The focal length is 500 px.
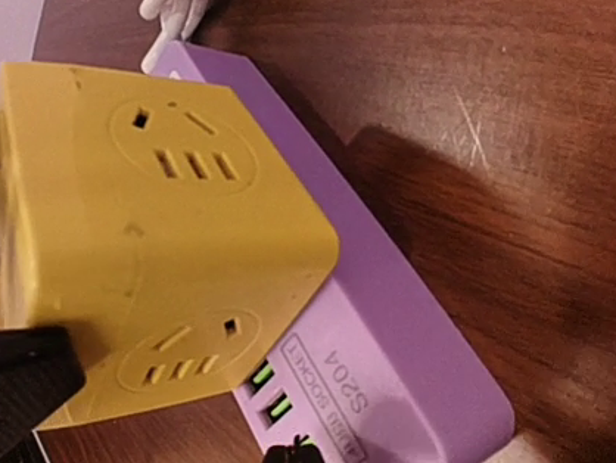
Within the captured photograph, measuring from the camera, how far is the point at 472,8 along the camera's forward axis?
11.2cm

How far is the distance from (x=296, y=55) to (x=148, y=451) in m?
0.206

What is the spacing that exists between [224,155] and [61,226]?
1.63 inches

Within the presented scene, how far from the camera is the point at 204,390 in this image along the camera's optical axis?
111mm

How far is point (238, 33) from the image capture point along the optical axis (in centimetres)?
18.2

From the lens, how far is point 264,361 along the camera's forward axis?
119mm

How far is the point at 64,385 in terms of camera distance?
0.071 meters

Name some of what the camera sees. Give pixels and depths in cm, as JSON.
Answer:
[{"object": "yellow cube plug", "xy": [145, 233], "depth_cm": 7.2}, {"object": "purple socket strip", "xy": [408, 353], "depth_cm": 9.8}]

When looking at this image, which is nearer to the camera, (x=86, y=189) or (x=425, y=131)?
(x=86, y=189)

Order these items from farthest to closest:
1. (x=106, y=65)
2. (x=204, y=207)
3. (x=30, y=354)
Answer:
(x=106, y=65) → (x=204, y=207) → (x=30, y=354)

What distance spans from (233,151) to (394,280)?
0.153 feet

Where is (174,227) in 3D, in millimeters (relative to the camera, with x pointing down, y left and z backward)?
(0, 21, -76)

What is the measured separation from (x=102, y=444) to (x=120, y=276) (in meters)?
0.273

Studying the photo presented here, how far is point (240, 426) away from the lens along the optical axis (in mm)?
177

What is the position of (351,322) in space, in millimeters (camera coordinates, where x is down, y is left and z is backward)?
(18, -9, -100)

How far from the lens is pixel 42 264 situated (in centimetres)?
5.9

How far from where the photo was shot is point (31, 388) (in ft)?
0.215

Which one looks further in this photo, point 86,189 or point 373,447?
point 373,447
